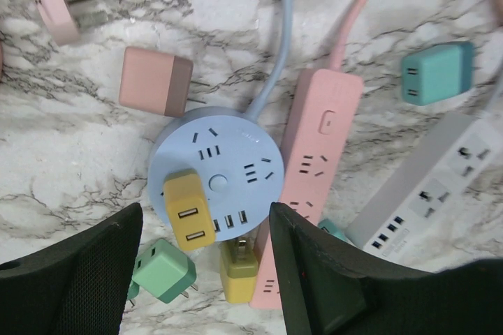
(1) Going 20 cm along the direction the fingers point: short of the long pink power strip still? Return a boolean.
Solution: false
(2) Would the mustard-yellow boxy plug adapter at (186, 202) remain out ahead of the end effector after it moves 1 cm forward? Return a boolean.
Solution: true
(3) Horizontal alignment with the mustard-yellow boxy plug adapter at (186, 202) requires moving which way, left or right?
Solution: left
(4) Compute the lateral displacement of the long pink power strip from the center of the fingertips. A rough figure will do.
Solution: right 9 cm
